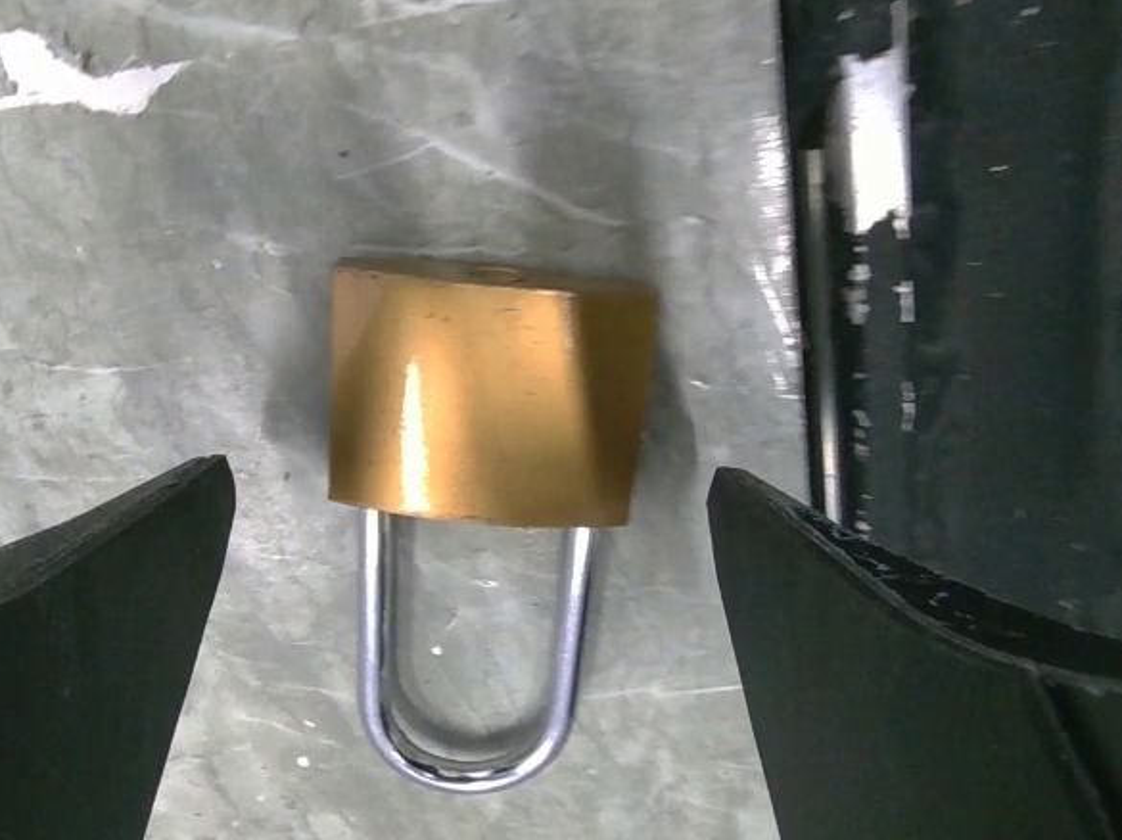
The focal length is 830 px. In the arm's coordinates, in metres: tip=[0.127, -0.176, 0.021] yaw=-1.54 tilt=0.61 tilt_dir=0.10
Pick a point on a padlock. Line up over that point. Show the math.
Padlock: at (491, 355)
Going straight down, the gripper lands at: (470, 482)
Offset right in the image ≈ 0.005 m
Offset up in the image ≈ 0.024 m
Image right, in the arm's axes = (cos(yaw), sin(yaw)) = (cos(-1.54), sin(-1.54)) = (0.031, -1.000)
Image up, in the arm's axes = (-sin(yaw), cos(yaw)) = (1.000, 0.031)
Move = offset right · image right + offset up · image up = 0.005 · (0.031, -1.000) + 0.024 · (1.000, 0.031) = (0.024, -0.004) m
New position = tip + move = (0.127, -0.176) + (0.024, -0.004) = (0.151, -0.180) m
Distance to move = √(0.024² + (-0.004)²) = 0.024 m
Already lined up (within 0.02 m)? 0.024 ≥ 0.02, so no
